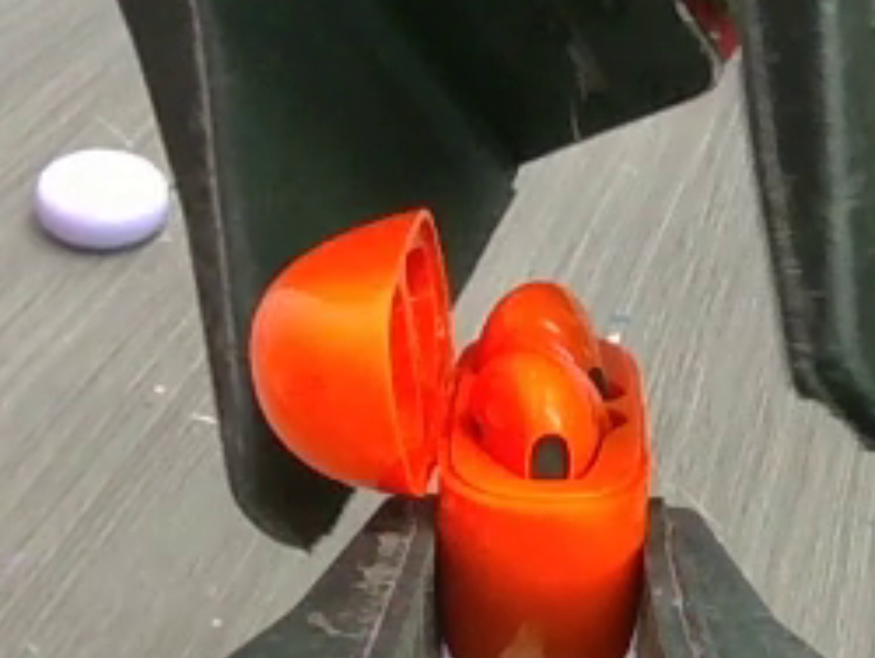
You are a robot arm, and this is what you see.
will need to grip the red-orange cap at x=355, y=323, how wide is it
0.019 metres
